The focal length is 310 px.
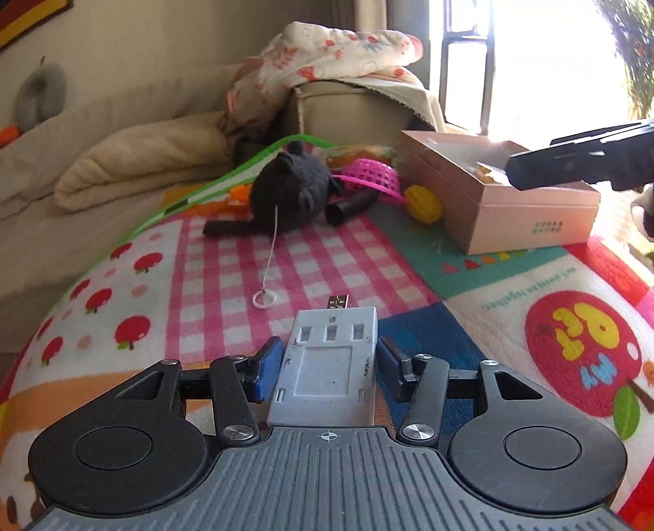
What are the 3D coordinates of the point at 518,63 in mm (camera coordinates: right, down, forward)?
(1597, -1736, 1749)

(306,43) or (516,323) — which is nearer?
(516,323)

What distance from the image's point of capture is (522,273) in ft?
0.769

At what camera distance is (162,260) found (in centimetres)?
25.0

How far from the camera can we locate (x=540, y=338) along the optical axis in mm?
175

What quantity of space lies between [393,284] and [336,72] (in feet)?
1.379

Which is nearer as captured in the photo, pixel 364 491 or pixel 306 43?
pixel 364 491

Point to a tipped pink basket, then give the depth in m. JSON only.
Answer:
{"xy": [372, 176], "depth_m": 0.282}

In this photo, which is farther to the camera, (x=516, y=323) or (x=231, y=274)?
(x=231, y=274)

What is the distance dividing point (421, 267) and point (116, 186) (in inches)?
25.33

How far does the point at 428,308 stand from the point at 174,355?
0.174m

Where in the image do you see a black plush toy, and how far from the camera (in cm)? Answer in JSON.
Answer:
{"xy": [292, 190], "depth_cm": 24.9}

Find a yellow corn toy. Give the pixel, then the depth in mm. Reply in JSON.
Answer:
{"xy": [425, 203], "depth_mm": 283}

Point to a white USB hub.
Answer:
(331, 339)

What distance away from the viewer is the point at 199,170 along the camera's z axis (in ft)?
1.889

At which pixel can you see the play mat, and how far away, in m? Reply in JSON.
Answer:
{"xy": [286, 262], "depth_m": 0.251}

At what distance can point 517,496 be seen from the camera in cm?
3.6

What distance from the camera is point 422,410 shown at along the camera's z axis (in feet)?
0.223

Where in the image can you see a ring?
[262, 300]

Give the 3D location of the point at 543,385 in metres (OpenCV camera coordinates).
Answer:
(0.134, 0.072, 0.145)

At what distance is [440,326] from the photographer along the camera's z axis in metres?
0.193

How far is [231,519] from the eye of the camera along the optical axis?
3.6 centimetres

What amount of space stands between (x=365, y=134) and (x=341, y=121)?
4.6 cm
